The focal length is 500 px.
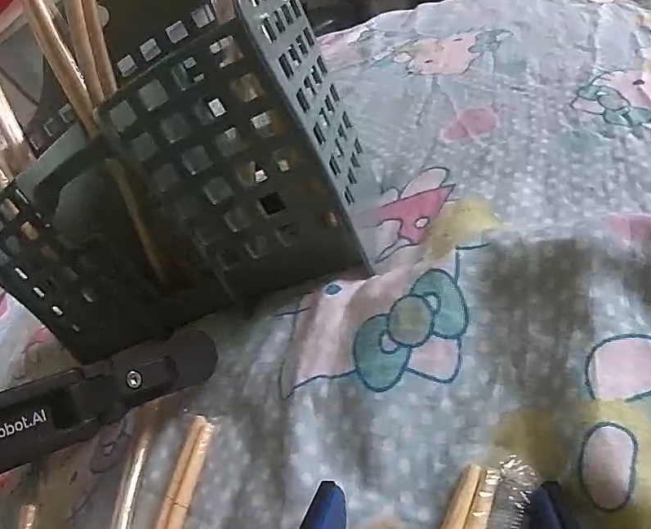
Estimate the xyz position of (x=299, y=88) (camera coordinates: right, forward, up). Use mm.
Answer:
(-11, 165, 60)

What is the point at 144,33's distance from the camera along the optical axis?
8.14 inches

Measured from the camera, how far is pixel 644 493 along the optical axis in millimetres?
85

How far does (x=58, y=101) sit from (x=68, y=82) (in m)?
0.027

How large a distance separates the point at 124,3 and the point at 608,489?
259 millimetres

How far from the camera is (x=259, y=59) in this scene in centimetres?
14.2

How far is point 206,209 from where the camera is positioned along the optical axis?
183 mm

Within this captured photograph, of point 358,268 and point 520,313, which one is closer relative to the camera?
point 520,313

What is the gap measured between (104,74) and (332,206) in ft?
0.328

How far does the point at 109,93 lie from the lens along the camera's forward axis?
166 millimetres

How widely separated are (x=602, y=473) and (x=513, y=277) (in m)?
0.065

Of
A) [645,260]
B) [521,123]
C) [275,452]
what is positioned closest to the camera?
[645,260]

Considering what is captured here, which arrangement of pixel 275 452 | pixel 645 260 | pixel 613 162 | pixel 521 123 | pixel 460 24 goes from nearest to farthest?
1. pixel 645 260
2. pixel 275 452
3. pixel 613 162
4. pixel 521 123
5. pixel 460 24

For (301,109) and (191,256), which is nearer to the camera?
(301,109)

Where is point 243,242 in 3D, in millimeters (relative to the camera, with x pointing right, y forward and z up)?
(-32, 193, 9)

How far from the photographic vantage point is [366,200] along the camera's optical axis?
0.682 ft

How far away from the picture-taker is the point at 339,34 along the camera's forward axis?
54.5 cm

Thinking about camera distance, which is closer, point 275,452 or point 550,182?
point 275,452

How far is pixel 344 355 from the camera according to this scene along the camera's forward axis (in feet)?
0.527

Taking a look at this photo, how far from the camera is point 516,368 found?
0.126m

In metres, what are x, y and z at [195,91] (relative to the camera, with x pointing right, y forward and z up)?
(-0.043, 0.152, 0.057)

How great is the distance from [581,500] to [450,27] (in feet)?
1.336

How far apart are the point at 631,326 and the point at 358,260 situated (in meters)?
0.103
